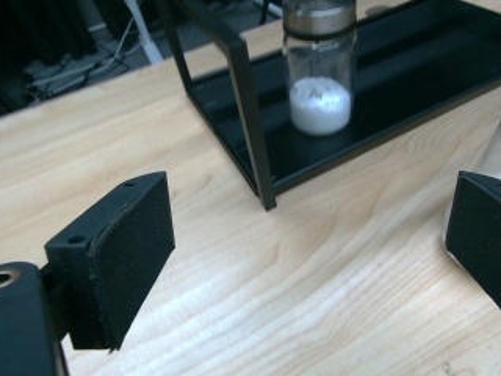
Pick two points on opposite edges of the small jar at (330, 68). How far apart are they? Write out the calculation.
True size ~ 5.2 cm
Opposite edges: (288, 68), (354, 68)
Size in pixels = 354 - 288 = 66 px
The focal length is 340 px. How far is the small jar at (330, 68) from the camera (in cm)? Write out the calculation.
Depth = focal length * true size / size in pixels = 340 * 5.2 / 66 = 26.8 cm
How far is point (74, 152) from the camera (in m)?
0.32
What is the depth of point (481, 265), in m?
0.09
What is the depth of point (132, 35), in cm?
197.5
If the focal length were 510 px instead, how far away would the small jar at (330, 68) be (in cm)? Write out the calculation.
Depth = focal length * true size / size in pixels = 510 * 5.2 / 66 = 40.2 cm
